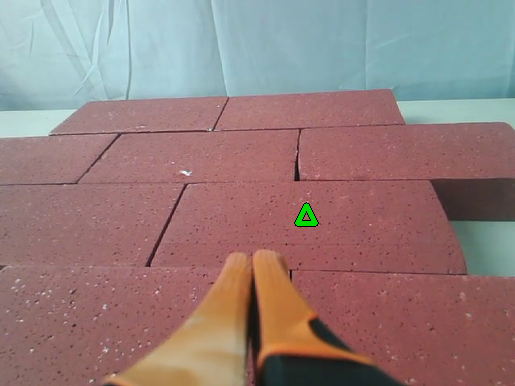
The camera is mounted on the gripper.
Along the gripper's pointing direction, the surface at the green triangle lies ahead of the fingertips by 21.2 cm.
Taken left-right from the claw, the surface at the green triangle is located 4.7 cm right.
